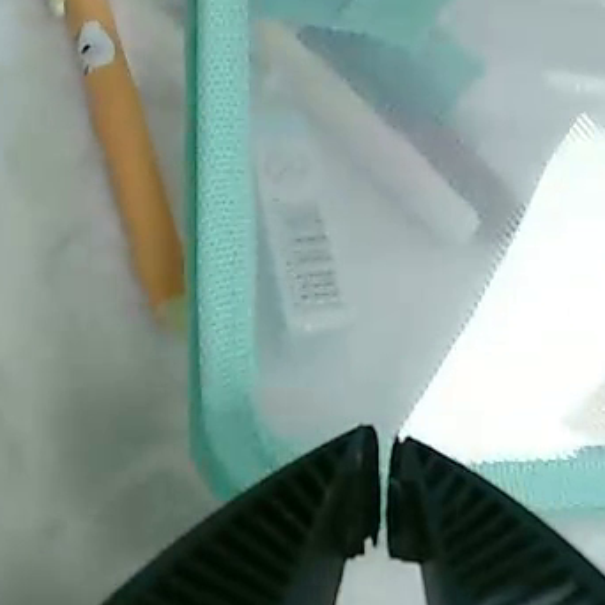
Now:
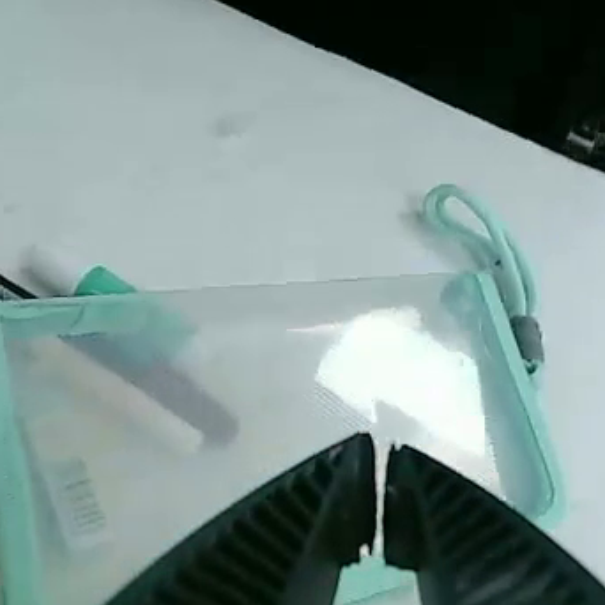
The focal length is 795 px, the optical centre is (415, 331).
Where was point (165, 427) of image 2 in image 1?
[428, 197]
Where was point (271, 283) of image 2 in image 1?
[584, 37]
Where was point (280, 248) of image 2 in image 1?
out of view
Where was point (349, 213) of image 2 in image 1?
out of view
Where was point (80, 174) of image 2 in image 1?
out of view
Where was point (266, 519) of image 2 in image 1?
on the gripper
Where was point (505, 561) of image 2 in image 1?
on the gripper
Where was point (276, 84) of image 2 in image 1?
out of view
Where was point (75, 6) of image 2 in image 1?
out of view
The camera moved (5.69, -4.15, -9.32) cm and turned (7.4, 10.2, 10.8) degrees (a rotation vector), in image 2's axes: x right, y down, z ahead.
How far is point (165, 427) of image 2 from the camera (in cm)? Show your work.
Match in image 1: (428, 197)
Lens distortion: small
Without the rotation = (428, 197) rotated by (-7.4, -10.2, -10.8) degrees = (271, 313)
Shift in y = 313 − 427 = -114 px
Pixels from centre = 313 − 331 = -18 px
Depth = (focal length × move down − pixels from centre × move ahead) ÷ shift = (795 × (-4.15) − (-18) × (-9.32)) ÷ (-114) = (-3299.25 − 167.76) ÷ (-114) = -3467.01 ÷ (-114) = 30.4 cm
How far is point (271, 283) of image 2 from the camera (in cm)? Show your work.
Match in image 1: (584, 37)
Lens distortion: small
Without the rotation = (584, 37) rotated by (-7.4, -10.2, -10.8) degrees = (392, 140)
Shift in y = 140 − 283 = -143 px
Pixels from centre = 140 − 331 = -191 px
Depth = (focal length × move down − pixels from centre × move ahead) ÷ shift = (795 × (-4.15) − (-191) × (-9.32)) ÷ (-143) = (-3299.25 − 1780.12) ÷ (-143) = -5079.37 ÷ (-143) = 35.5 cm
